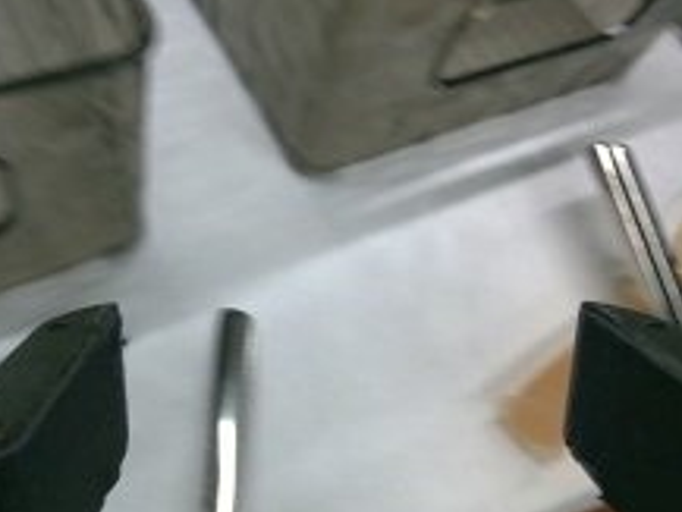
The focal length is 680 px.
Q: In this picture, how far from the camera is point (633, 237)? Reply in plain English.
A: About 8.3 inches.
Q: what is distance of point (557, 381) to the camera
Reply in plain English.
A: Roughly 7.4 inches.
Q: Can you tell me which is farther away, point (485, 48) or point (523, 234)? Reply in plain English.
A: Looks like point (485, 48).
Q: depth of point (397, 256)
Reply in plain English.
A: Depth: 8.3 inches.
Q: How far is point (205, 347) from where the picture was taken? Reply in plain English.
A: It's roughly 7.2 inches from the lens.
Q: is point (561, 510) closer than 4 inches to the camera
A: no
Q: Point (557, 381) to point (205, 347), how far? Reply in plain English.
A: That's roughly 3.8 inches.
